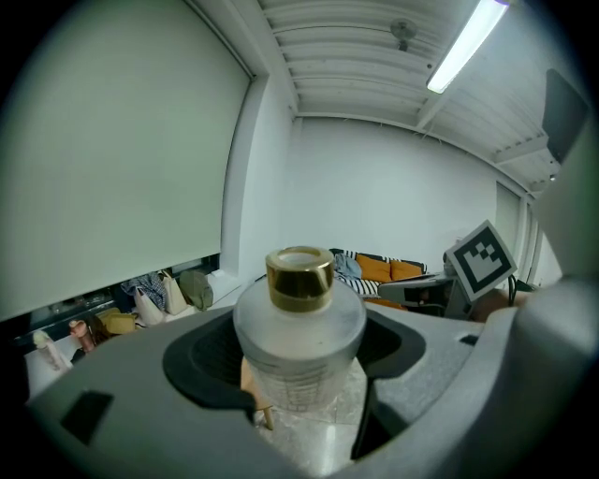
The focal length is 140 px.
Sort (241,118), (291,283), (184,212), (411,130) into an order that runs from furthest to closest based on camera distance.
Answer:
1. (411,130)
2. (241,118)
3. (184,212)
4. (291,283)

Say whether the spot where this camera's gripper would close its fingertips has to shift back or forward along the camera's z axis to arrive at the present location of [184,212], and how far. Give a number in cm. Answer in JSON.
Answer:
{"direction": "forward", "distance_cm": 73.4}

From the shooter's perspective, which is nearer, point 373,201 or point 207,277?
point 207,277

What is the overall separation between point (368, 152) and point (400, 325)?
2.499 m

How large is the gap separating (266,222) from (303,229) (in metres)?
0.709

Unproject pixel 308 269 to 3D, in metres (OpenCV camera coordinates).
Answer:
(0.004, 0.016, 0.068)

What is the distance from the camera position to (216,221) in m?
1.177

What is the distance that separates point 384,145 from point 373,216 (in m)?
1.176

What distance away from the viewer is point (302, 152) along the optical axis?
2.067 metres

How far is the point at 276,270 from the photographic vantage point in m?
0.070

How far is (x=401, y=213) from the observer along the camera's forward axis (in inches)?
74.50

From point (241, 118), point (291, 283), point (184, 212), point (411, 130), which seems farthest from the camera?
point (411, 130)

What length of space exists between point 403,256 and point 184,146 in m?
2.907

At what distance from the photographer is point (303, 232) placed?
2.239 metres

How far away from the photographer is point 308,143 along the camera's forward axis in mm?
2035

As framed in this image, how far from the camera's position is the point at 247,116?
1.079m

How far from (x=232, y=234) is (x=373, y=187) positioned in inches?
79.84

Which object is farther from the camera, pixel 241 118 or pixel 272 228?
pixel 272 228

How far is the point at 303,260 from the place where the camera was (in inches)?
3.06

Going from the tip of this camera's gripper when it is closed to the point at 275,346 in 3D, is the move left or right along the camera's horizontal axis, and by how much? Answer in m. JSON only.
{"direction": "left", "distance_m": 0.021}

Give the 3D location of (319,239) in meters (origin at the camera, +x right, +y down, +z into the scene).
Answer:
(0.321, 0.040, 2.209)

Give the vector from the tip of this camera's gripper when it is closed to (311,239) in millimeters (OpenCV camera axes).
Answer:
(182, -28, 2123)

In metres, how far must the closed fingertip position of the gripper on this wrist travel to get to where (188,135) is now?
1.232

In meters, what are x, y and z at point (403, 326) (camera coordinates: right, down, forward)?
(0.060, 0.051, 0.062)

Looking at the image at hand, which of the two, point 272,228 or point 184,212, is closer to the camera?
point 184,212

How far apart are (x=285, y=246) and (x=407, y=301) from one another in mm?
2185

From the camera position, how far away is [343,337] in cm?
6.7
